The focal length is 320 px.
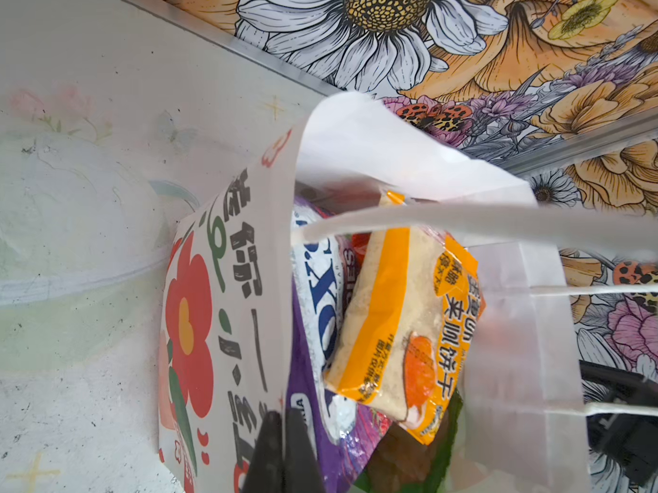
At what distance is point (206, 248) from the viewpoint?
141 millimetres

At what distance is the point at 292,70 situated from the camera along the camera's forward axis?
48.0cm

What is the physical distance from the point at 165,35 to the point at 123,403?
0.37m

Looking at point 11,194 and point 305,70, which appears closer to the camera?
point 11,194

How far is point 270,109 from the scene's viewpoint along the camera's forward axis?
0.42m

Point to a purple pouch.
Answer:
[308, 432]

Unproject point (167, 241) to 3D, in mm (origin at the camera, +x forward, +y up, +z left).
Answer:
(310, 4, 167)

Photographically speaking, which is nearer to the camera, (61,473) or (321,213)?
(321,213)

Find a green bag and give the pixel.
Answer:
(429, 482)

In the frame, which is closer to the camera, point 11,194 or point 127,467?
point 11,194

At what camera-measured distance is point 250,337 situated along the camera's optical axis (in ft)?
0.35

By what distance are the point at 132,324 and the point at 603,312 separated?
83.1cm

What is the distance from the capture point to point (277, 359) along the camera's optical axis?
0.298ft

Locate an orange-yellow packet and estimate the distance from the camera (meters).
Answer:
[397,319], 0.142 meters

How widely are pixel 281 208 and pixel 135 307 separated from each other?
26.1 centimetres

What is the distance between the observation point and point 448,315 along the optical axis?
17.0 centimetres

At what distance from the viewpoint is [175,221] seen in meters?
0.32

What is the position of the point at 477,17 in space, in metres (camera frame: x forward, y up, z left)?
(0.442, 0.273, -0.185)

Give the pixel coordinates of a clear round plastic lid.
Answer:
[11,249]

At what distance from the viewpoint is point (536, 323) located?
0.20m

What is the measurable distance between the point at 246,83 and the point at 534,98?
1.660ft
